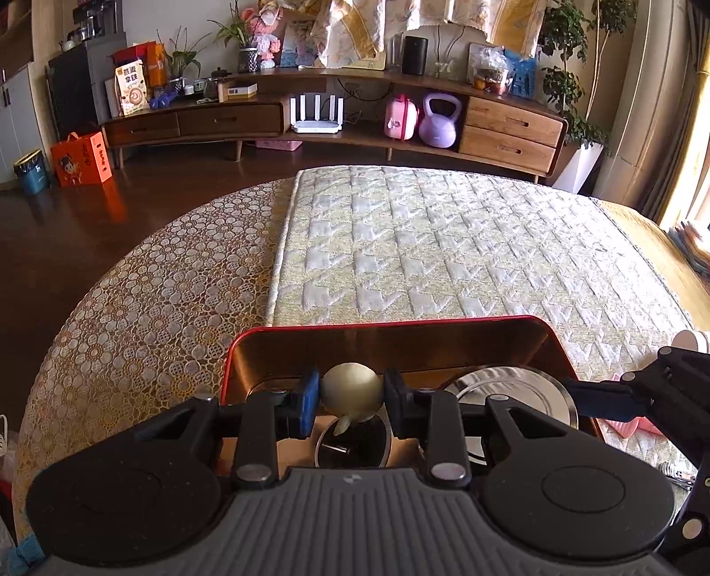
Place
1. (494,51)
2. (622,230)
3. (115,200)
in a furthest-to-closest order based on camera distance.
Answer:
(115,200) > (494,51) > (622,230)

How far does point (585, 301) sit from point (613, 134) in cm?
175.2

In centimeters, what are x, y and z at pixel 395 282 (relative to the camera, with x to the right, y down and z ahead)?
(3.7, -1.1, 28.4)

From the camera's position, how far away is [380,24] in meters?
1.163

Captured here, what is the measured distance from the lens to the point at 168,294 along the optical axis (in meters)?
0.267

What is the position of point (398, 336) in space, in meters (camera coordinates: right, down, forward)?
(0.025, 0.022, 0.176)

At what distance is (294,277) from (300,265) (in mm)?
16

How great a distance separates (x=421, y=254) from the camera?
1.034 feet

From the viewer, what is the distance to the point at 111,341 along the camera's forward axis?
22.5 centimetres

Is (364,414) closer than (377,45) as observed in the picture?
Yes

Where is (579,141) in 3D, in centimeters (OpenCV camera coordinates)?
(111.9, -75.5, 121.5)

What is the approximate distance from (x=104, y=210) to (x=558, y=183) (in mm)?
2340

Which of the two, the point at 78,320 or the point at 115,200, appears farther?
the point at 115,200

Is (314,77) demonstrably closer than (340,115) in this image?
Yes

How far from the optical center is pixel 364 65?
4.482 feet

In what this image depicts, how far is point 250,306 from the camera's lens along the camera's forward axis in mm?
262

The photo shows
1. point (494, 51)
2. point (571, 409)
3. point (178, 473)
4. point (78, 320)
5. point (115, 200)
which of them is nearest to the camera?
point (178, 473)

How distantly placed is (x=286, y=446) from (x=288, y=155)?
1.702 metres

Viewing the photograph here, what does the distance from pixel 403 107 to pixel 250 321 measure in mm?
1423

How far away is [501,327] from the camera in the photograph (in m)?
0.181

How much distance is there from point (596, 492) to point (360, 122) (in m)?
1.831

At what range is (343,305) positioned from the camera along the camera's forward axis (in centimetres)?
26.4

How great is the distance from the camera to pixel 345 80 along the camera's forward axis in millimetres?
1507
